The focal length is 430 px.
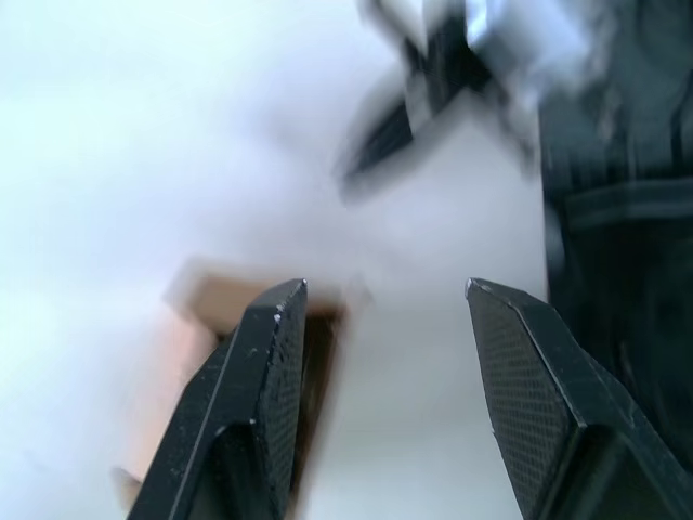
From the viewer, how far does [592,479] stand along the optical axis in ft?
0.19

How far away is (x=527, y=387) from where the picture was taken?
0.07 metres

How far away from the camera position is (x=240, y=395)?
0.199ft

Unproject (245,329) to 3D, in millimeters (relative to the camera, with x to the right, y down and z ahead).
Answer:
(-17, 12, 70)

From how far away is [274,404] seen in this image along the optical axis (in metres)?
0.07

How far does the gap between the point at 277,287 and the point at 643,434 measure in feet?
0.21

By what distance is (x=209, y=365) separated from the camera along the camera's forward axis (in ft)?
0.22

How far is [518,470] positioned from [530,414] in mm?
13

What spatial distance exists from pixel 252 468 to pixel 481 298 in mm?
58

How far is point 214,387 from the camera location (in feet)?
0.20

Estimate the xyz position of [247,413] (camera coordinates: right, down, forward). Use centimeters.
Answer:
(-1.4, 2.1, 5.9)

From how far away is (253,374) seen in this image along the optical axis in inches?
2.49

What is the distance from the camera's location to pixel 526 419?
0.225 ft

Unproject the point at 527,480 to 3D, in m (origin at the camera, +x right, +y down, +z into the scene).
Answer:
(0.030, 0.036, 0.069)

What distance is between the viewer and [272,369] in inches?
2.59
